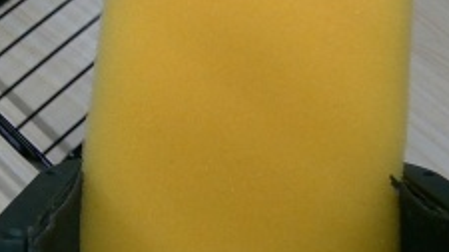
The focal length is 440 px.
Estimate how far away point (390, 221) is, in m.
0.09
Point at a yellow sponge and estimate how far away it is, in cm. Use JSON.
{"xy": [250, 107], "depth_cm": 9.1}
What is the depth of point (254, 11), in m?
0.09
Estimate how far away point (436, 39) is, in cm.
26.2
